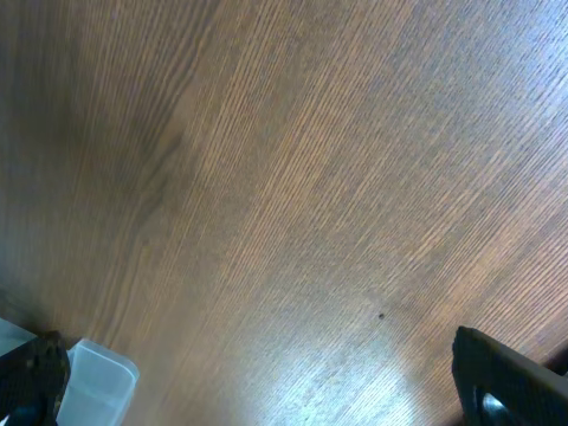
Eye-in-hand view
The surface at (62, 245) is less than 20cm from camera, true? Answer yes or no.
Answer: No
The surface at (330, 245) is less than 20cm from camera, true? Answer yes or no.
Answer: No
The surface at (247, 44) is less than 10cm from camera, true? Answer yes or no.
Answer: No
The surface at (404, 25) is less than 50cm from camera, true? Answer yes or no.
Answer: Yes
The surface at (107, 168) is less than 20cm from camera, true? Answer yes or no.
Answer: No
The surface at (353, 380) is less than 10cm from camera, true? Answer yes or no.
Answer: No
